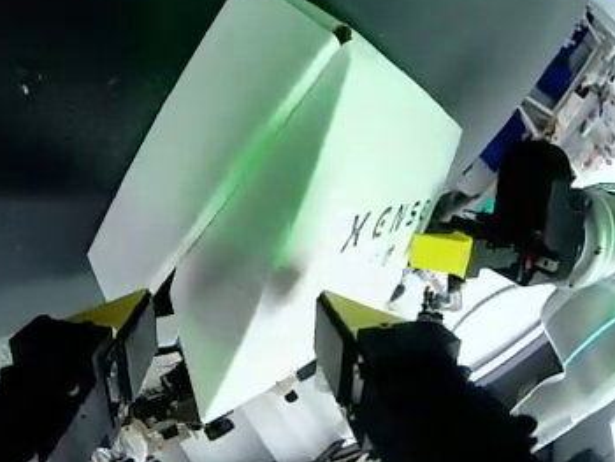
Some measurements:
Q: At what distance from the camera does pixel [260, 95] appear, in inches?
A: approximately 3.7 in
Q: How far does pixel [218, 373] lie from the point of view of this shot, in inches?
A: approximately 4.8 in
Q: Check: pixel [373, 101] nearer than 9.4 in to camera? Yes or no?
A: yes
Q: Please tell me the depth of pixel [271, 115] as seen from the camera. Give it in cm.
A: approximately 9.4 cm
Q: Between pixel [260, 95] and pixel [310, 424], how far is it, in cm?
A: approximately 618.6 cm
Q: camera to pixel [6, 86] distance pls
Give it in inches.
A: approximately 2.7 in
